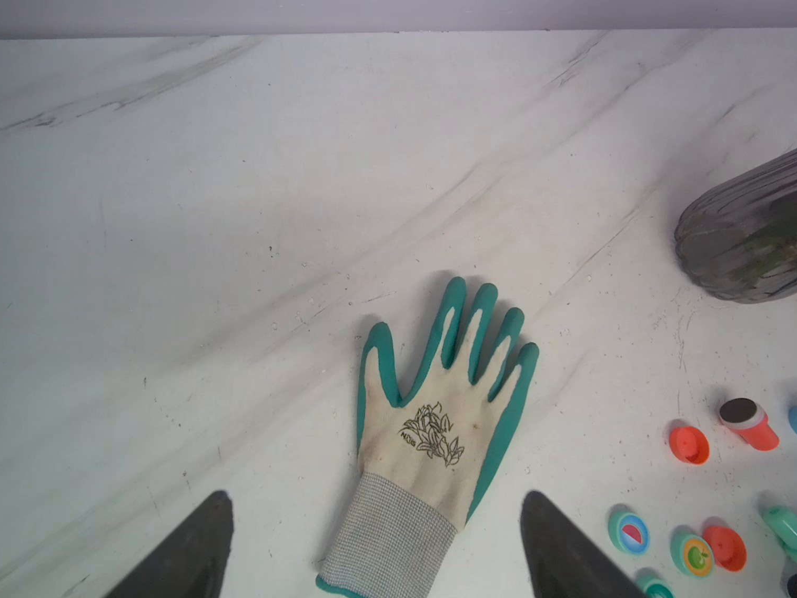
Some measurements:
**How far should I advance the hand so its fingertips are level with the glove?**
around 12.6 centimeters

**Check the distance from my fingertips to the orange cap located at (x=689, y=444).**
around 30.9 centimeters

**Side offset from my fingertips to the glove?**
right by 3.7 centimeters

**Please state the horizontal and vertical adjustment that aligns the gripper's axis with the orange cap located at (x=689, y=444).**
right by 24.3 centimeters / down by 12.5 centimeters

